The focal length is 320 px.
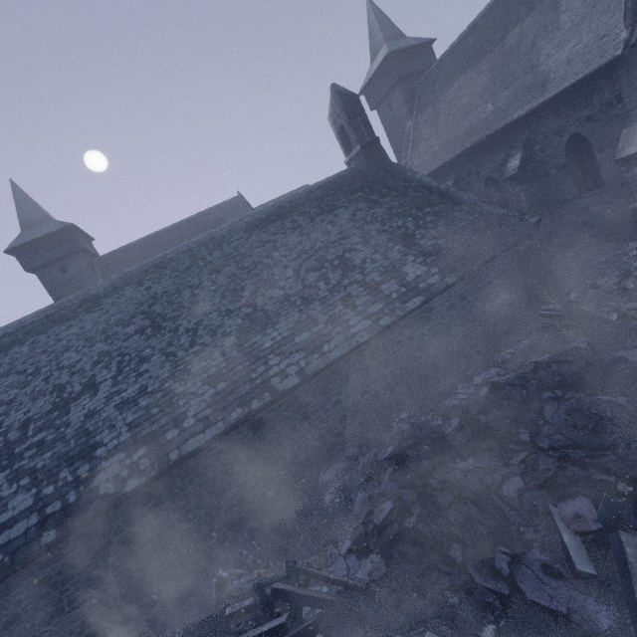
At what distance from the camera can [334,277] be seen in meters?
12.1

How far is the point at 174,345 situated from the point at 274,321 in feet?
11.4

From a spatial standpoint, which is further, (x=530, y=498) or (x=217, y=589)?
(x=217, y=589)

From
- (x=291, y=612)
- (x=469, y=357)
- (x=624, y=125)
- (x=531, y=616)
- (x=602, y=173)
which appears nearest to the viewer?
(x=531, y=616)

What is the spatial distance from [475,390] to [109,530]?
10.7 m

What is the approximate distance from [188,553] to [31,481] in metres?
4.65

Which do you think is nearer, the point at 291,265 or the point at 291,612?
the point at 291,612

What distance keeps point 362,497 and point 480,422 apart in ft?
11.2

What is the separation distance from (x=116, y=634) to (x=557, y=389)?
12.4m

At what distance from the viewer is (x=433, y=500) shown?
6324 mm

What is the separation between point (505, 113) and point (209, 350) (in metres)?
17.1

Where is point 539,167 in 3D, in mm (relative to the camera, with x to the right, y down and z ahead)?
(10424, -7098, 14992)

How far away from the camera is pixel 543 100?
13195mm

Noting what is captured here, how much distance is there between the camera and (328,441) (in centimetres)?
1009

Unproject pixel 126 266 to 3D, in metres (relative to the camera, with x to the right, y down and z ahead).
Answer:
(-14.33, -3.91, 23.83)

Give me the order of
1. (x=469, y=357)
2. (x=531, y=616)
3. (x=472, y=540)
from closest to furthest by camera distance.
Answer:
(x=531, y=616) → (x=472, y=540) → (x=469, y=357)

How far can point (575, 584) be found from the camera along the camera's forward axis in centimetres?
440

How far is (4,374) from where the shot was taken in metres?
11.2

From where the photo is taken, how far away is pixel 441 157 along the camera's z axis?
19.2 m

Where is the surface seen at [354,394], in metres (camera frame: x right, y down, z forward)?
(1.18, 2.47, 10.34)

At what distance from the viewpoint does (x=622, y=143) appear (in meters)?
11.6

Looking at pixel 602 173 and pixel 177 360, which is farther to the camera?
pixel 602 173

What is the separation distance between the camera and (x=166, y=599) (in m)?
7.92
